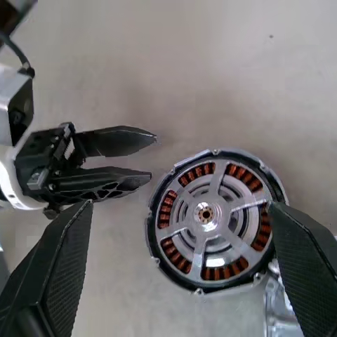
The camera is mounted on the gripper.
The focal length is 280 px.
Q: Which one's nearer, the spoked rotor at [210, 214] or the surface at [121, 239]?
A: spoked rotor at [210, 214]
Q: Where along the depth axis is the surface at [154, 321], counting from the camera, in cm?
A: 18
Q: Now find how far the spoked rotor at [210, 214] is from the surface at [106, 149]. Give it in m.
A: 0.12
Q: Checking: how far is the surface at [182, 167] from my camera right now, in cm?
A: 18
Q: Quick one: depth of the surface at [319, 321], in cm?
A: 7
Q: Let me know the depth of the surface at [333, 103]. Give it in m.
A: 0.18
